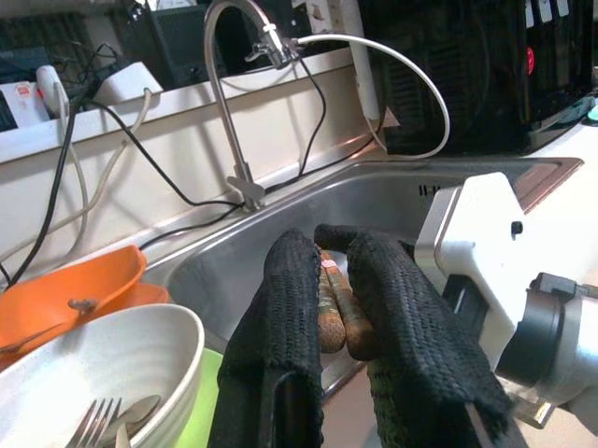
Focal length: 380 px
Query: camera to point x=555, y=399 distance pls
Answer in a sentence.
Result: The distance between the lens and point x=555, y=399 is 0.179 metres.
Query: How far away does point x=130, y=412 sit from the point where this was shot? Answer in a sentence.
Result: The range from the camera to point x=130, y=412 is 0.272 metres.
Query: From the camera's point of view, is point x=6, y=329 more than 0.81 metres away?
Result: no
